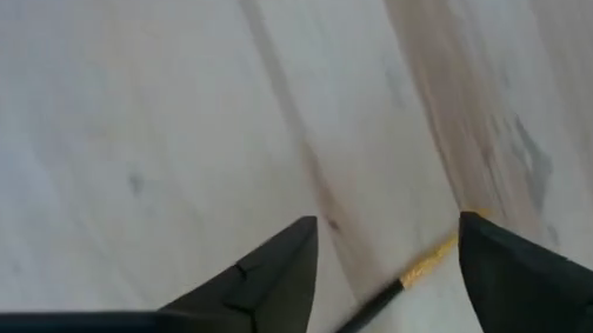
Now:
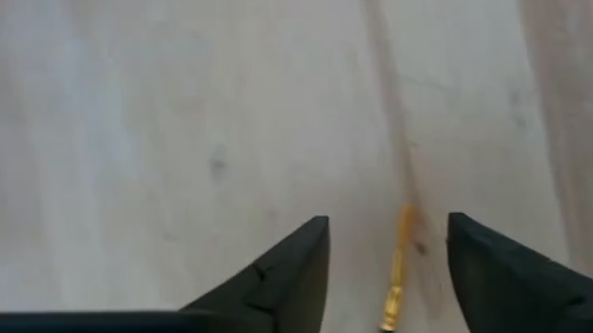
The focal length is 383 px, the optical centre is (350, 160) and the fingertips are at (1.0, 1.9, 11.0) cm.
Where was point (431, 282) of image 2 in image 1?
[344, 249]
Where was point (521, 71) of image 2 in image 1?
[392, 48]
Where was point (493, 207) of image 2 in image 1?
[390, 180]
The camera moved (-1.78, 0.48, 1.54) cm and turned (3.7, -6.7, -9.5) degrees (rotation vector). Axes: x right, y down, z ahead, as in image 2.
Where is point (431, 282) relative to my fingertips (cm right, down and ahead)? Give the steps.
In image 1: (344, 249)
Lens distortion: small
With the camera's turn undone = (344, 249) rotated by (-3.7, 6.7, 9.5) degrees = (372, 277)
Disparity in x = 372 − 431 = -59 px
Pixels from centre = 372 − 350 = 22 px
Depth = (focal length × move right − pixels from centre × move ahead) / disparity = (383 × (-1.78) − 22 × 1.54) / (-59) = (-681.74 − 33.88) / (-59) = -715.62 / (-59) = 12.1 cm
Right of the camera = (x − centre x) × depth / focal length = (431 − 350) × 12.1 / 383 = 2.6 cm
Down from the camera = (y − centre y) × depth / focal length = (282 − 160) × 12.1 / 383 = 3.9 cm
Offset = (right, down, depth) − fingertips = (2.6, 3.9, 12.1) − (1.0, 1.9, 11.0) = (1.6, 2.0, 1.1) cm
Between the fingers? no
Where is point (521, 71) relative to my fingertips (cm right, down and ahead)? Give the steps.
In image 1: (392, 48)
Lens distortion: small
With the camera's turn undone = (392, 48) rotated by (-3.7, 6.7, 9.5) degrees = (453, 84)
Disparity in x = 453 − 521 = -68 px
Pixels from centre = 453 − 350 = 103 px
Depth = (focal length × move right − pixels from centre × move ahead) / disparity = (383 × (-1.78) − 103 × 1.54) / (-68) = (-681.74 − 158.62) / (-68) = -840.36 / (-68) = 12.4 cm
Right of the camera = (x − centre x) × depth / focal length = (521 − 350) × 12.4 / 383 = 5.5 cm
Down from the camera = (y − centre y) × depth / focal length = (71 − 160) × 12.4 / 383 = -2.9 cm
Offset = (right, down, depth) − fingertips = (5.5, -2.9, 12.4) − (1.0, 1.9, 11.0) = (4.5, -4.8, 1.4) cm
Between the fingers? no
